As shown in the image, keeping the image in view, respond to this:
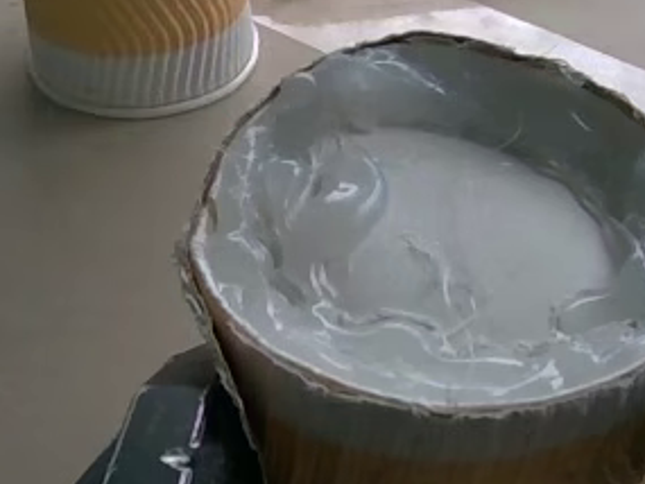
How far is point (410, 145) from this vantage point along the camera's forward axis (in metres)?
0.10

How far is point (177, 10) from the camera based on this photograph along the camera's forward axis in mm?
235

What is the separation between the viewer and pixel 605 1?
11.76 inches

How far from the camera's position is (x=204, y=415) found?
0.268 ft

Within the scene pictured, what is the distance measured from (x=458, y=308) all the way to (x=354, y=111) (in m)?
0.03

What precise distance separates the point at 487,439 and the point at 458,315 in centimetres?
1.4

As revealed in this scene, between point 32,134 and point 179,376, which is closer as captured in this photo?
point 179,376

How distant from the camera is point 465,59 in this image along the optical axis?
4.11 inches

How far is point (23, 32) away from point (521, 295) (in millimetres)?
236

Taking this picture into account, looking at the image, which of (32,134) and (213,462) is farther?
(32,134)

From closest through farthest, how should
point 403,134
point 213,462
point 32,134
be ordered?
point 213,462 < point 403,134 < point 32,134

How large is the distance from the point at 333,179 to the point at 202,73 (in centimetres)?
15.9

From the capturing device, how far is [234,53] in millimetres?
255

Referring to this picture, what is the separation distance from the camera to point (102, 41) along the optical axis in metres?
0.24

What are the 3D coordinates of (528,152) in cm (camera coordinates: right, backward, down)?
(2.4, -10.2, -1.0)

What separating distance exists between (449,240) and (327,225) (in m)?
0.01

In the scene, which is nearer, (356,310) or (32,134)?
(356,310)

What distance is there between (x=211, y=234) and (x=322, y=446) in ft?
0.08

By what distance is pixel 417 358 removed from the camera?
3.17 inches

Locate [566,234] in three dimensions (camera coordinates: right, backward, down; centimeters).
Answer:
(2.6, -9.4, -0.1)

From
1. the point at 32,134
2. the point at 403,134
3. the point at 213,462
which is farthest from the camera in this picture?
the point at 32,134

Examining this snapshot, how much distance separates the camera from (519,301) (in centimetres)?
8.6

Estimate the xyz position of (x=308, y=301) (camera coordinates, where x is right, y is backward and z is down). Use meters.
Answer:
(-0.001, -0.087, 0.006)
